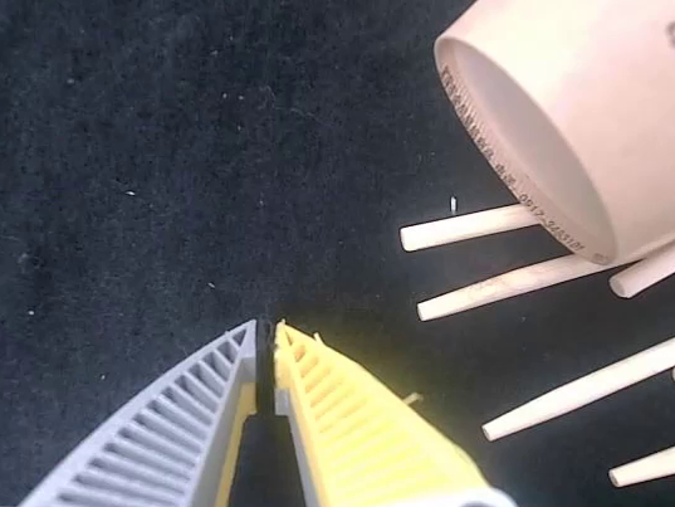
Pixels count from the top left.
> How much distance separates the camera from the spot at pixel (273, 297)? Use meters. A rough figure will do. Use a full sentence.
The distance between the lens and the spot at pixel (273, 297) is 0.16 meters.
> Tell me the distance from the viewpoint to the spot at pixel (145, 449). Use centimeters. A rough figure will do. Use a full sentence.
The distance between the lens and the spot at pixel (145, 449) is 9 centimeters.
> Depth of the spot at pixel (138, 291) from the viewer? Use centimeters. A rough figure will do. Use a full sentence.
The depth of the spot at pixel (138, 291) is 16 centimeters.
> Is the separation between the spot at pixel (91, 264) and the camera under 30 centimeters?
yes
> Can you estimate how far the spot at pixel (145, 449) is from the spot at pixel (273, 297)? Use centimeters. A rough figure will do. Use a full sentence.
The 3D distance between the spot at pixel (273, 297) and the spot at pixel (145, 449) comes to 7 centimeters.
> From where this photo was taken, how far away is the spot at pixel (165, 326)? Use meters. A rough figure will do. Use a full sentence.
In camera coordinates, the spot at pixel (165, 326) has a depth of 0.16 meters.
